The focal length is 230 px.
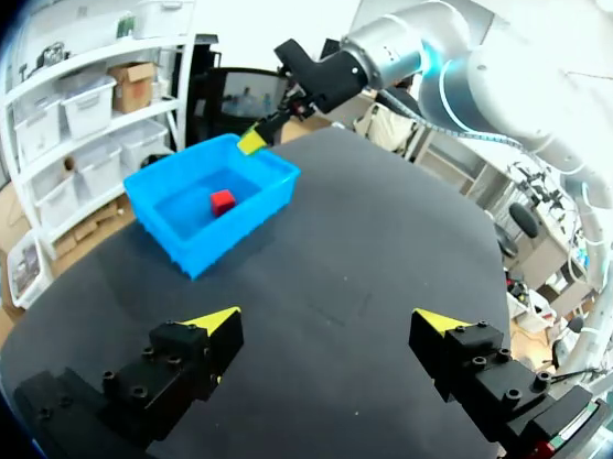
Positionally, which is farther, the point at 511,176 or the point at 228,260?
the point at 511,176

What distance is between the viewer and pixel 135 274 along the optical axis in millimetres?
235

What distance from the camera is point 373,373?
0.752ft

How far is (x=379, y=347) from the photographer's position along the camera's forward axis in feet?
0.843

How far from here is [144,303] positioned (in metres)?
0.216

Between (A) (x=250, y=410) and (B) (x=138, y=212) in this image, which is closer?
(A) (x=250, y=410)

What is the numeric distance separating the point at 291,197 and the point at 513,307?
5.861ft

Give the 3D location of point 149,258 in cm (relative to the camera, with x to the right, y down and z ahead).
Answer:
(-21.1, 3.8, 25.8)

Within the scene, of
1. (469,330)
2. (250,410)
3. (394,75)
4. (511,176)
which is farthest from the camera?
(511,176)

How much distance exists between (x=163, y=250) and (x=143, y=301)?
0.265 feet

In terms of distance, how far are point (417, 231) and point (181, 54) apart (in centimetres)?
178.7

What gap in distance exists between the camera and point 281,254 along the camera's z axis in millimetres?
326

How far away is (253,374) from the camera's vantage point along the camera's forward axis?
200 mm

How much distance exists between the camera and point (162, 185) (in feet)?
1.028

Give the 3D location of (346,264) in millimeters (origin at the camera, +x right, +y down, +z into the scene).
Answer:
(60, 53, 344)

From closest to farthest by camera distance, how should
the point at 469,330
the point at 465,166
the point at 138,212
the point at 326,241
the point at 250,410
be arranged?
1. the point at 469,330
2. the point at 250,410
3. the point at 138,212
4. the point at 326,241
5. the point at 465,166

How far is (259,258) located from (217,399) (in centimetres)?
19.1

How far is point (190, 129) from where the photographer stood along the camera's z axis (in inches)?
50.87

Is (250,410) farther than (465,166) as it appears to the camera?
No

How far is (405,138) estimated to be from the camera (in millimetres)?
1834

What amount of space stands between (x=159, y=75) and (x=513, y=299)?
297.1 centimetres

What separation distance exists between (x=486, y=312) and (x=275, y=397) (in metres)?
0.412

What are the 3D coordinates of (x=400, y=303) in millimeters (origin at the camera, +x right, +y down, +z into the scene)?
(139, 111, 315)
